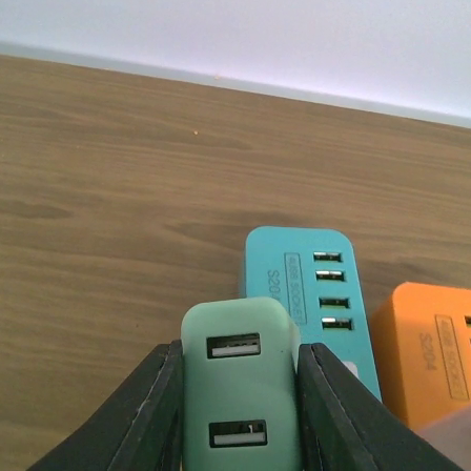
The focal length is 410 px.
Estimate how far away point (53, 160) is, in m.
0.24
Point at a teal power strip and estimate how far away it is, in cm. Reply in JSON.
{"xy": [308, 282], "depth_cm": 17.3}
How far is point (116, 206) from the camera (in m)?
0.23
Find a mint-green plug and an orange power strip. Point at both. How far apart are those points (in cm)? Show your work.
Mint-green plug: pixel (240, 386), depth: about 8.9 cm
Orange power strip: pixel (438, 350), depth: about 15.9 cm
Difference in the image plane: about 7.9 cm
Depth difference = 15.9 - 8.9 = 7.0 cm
Distance = sqrt(difference in the image plane^2 + depth difference^2) = sqrt(7.9^2 + 7.0^2) = 10.6 cm
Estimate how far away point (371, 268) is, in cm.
21.6
